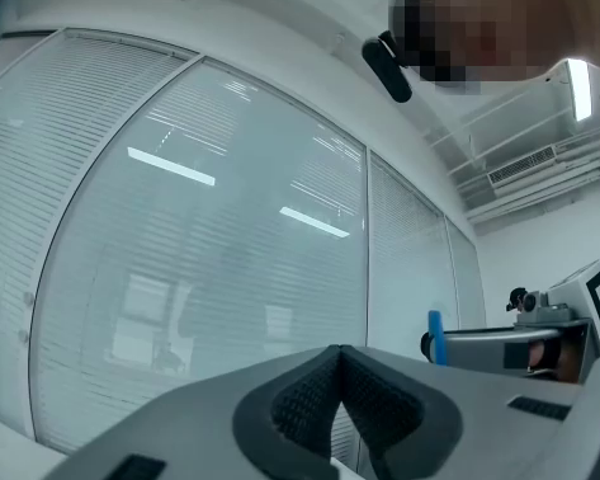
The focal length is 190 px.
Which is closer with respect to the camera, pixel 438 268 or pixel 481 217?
pixel 438 268

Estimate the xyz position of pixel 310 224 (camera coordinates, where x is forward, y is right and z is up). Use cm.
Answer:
(71.3, 3.7, 5.9)

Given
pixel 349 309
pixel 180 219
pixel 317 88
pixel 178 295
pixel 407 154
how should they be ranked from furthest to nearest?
pixel 407 154, pixel 317 88, pixel 349 309, pixel 180 219, pixel 178 295

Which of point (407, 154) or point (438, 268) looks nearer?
point (438, 268)

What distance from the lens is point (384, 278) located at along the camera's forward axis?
0.805m

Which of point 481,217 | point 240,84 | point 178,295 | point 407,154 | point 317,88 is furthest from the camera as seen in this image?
point 481,217

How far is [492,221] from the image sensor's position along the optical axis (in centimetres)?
185.7

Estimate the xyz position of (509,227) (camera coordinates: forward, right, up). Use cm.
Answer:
(163.5, 273.5, 21.9)

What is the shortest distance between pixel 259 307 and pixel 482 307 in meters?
2.410

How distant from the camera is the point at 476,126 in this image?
1437 mm

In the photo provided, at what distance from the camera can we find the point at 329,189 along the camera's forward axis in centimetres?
81.9

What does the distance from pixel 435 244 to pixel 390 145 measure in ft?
2.736

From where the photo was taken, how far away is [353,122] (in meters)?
1.107

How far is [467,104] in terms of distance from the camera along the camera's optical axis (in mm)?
1306

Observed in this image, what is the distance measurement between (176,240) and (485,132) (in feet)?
9.522

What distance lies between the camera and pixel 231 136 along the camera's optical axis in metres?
0.668

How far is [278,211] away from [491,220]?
9.799 feet

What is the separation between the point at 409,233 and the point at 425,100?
1.528 metres

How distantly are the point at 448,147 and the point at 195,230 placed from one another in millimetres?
2760

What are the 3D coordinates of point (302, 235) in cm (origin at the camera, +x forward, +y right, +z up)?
(68.4, 0.8, 1.6)

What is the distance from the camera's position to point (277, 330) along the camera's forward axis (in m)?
0.536

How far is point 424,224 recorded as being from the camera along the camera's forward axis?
1.185 meters

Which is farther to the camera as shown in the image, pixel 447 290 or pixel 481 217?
pixel 481 217
